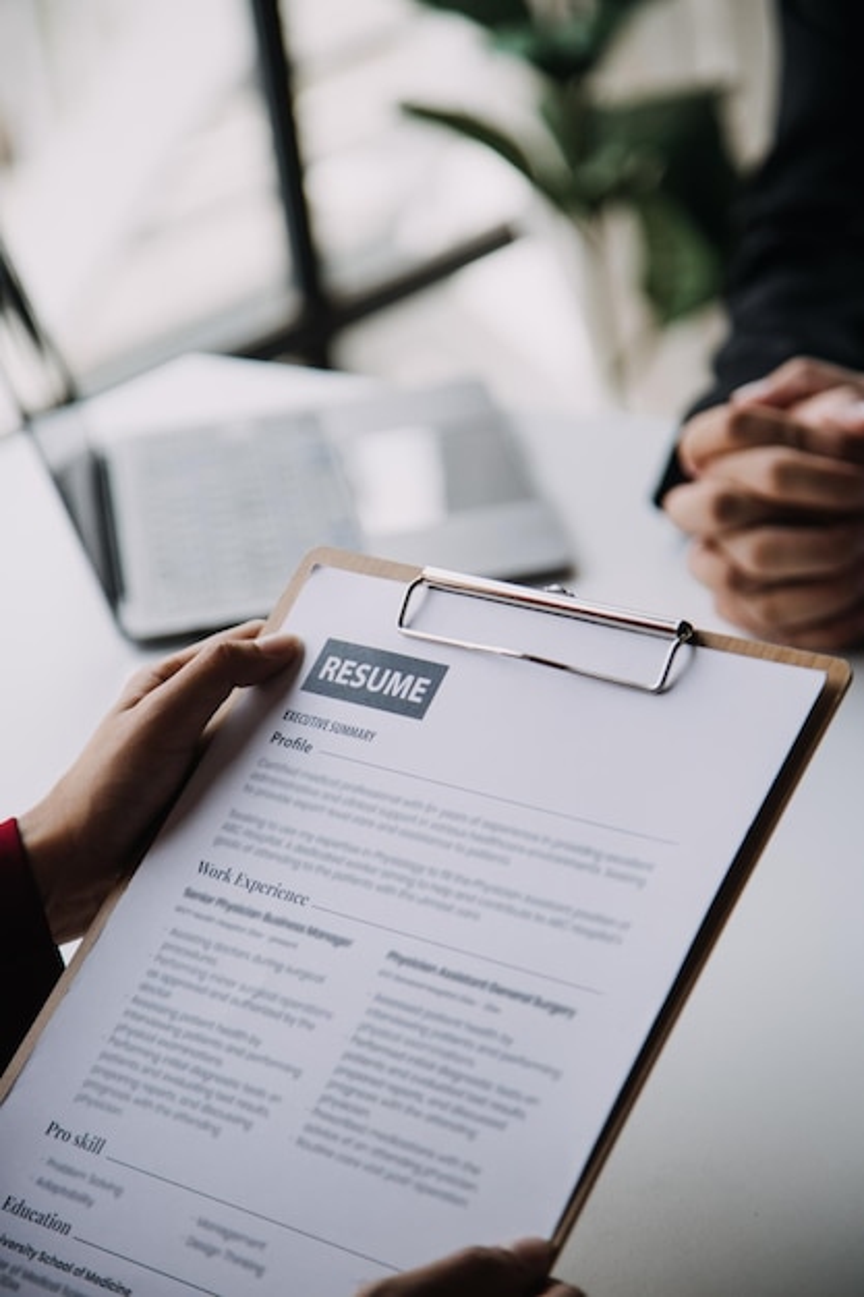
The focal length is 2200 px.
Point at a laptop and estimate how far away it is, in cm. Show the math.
Pixel: (297, 500)
Edges: (69, 512), (533, 483)
Apparent size = sqrt((533 - 69)^2 + (512 - 483)^2) = 465 px
True size ≈ 26.2 cm
Distance from the camera = focal length * true size / apparent size = 2200 * 26.2 / 465 = 124.0 cm
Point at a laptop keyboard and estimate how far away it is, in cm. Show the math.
Pixel: (224, 516)
Edges: (121, 556), (340, 471)
Apparent size = sqrt((340 - 121)^2 + (556 - 471)^2) = 235 px
True size ≈ 13.2 cm
Distance from the camera = focal length * true size / apparent size = 2200 * 13.2 / 235 = 123.6 cm
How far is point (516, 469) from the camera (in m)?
1.27
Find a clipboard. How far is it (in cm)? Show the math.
Pixel: (649, 680)
Edges: (550, 587), (705, 960)
Apparent size = sqrt((705 - 550)^2 + (960 - 587)^2) = 404 px
True size ≈ 15.7 cm
Distance from the camera = focal length * true size / apparent size = 2200 * 15.7 / 404 = 85.5 cm
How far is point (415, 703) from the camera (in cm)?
87.8
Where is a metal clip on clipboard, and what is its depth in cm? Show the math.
Pixel: (545, 606)
Edges: (405, 595), (678, 649)
Apparent size = sqrt((678 - 405)^2 + (649 - 595)^2) = 278 px
True size ≈ 11.2 cm
Distance from the camera = focal length * true size / apparent size = 2200 * 11.2 / 278 = 88.6 cm
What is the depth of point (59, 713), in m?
1.14
